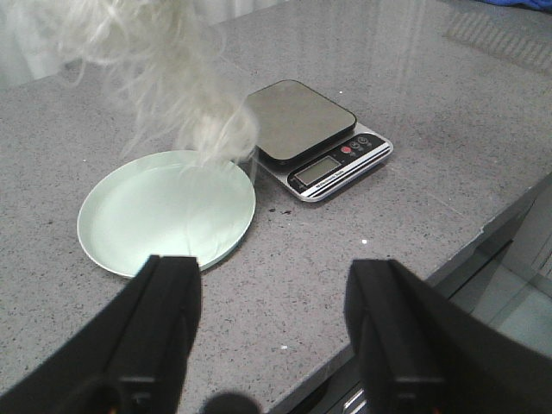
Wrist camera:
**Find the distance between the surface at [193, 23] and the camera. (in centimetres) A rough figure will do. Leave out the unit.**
31

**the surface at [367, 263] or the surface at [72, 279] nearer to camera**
surface at [367, 263]

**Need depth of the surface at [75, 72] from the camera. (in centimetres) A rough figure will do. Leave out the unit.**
72

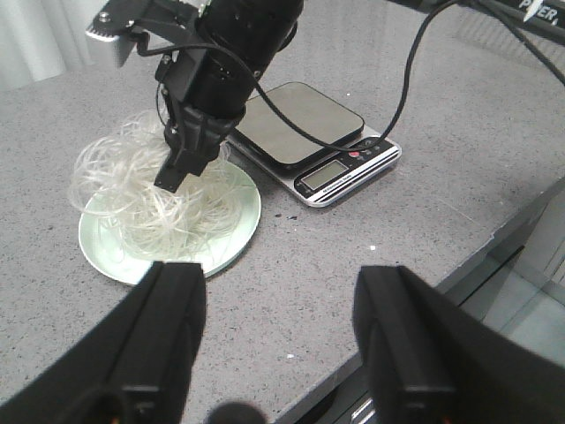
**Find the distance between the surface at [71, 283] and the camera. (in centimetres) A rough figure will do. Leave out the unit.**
41

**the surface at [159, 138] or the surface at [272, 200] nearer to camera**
surface at [159, 138]

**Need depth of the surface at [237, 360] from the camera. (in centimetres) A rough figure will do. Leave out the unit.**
35

